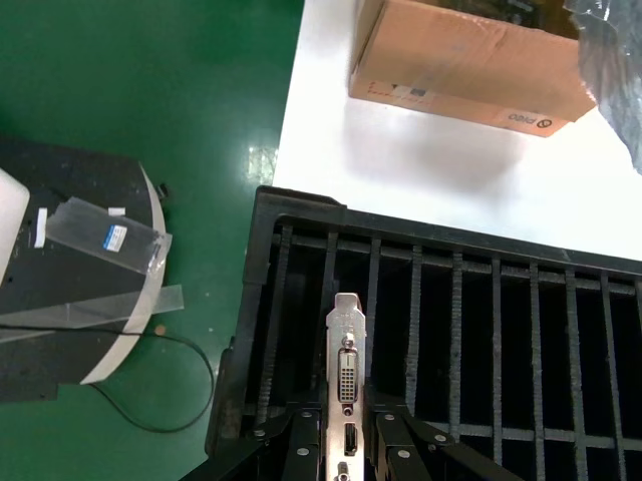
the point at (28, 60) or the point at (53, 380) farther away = the point at (28, 60)
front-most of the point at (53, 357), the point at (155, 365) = the point at (53, 357)
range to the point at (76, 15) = 124.3 centimetres
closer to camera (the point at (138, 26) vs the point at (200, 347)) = the point at (200, 347)
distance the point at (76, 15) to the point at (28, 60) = 21.4 centimetres
